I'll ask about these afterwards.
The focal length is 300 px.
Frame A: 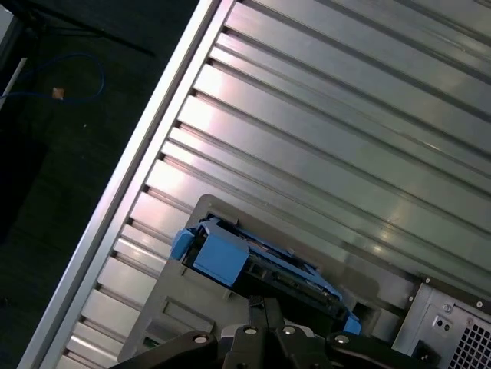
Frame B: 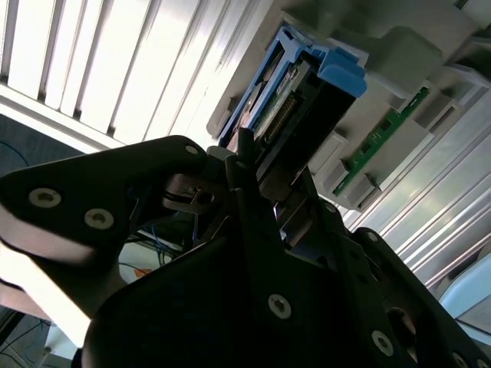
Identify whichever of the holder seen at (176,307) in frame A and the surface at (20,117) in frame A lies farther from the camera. That's the surface at (20,117) in frame A.
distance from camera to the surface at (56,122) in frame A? Maybe 115 centimetres.
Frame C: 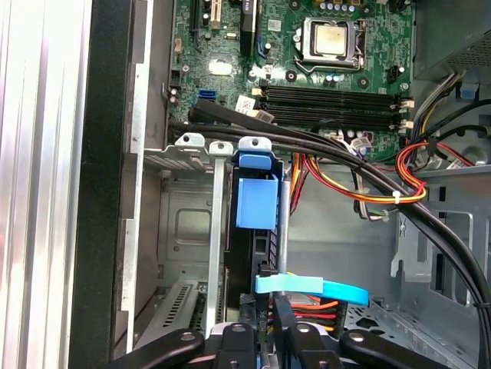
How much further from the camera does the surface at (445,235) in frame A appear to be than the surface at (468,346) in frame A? The surface at (445,235) in frame A is 8 centimetres farther back.
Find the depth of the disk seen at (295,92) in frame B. About 13 centimetres.
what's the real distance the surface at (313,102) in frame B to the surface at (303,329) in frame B I get 8 centimetres.
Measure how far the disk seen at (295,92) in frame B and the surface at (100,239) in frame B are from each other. They're about 9 centimetres apart.
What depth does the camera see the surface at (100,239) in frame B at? It's roughly 7 centimetres from the lens.
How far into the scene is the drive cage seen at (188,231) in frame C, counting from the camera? About 31 centimetres from the camera.
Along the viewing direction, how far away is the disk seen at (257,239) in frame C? Looks like 17 centimetres.
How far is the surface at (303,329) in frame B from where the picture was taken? 7 centimetres or so.
